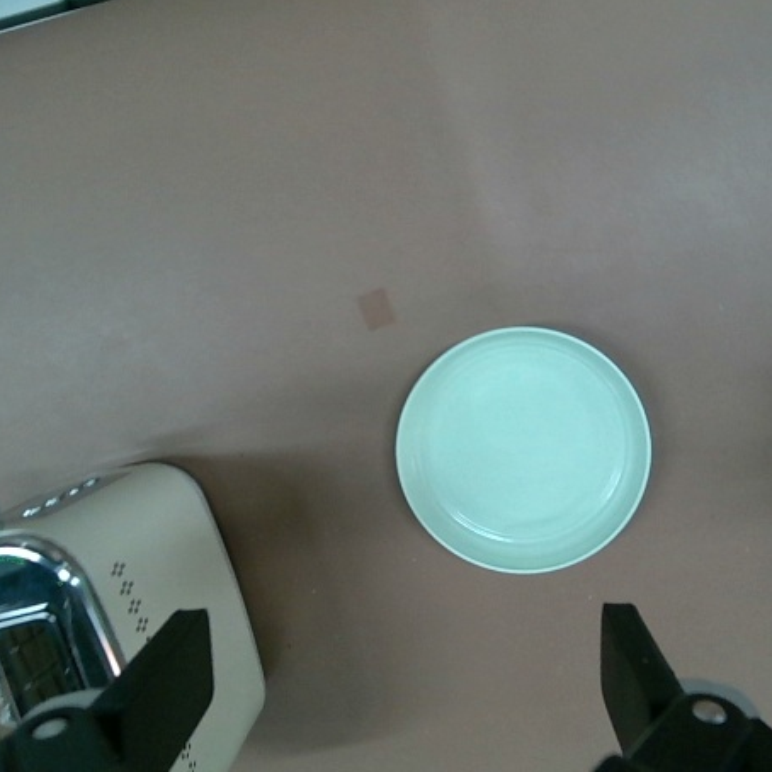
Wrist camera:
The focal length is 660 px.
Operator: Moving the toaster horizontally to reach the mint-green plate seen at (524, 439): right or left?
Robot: right
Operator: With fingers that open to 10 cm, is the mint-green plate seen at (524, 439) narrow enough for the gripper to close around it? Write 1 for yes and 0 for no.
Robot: 0
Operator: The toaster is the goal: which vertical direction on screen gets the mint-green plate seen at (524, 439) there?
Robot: down
